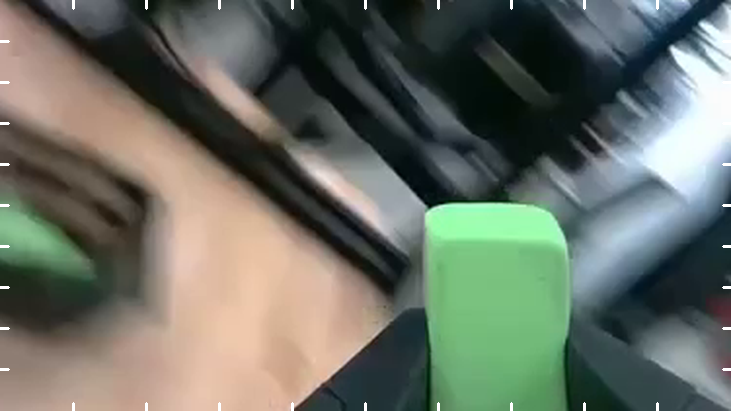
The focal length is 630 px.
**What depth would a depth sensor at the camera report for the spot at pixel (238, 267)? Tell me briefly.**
Maybe 537 mm.

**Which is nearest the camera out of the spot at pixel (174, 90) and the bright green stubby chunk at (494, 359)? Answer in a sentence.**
Pretty sure it's the bright green stubby chunk at (494, 359).

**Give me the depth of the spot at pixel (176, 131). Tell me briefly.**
Depth: 614 mm.

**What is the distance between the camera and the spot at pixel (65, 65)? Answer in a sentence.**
I'd say 558 mm.

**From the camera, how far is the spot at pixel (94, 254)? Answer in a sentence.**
The camera is 412 mm from the spot at pixel (94, 254).

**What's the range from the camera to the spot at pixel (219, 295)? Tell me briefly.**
Estimated at 494 mm.

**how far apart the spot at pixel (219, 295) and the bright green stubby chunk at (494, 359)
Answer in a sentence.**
My estimate is 427 mm.

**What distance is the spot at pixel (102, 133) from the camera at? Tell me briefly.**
Estimated at 532 mm.

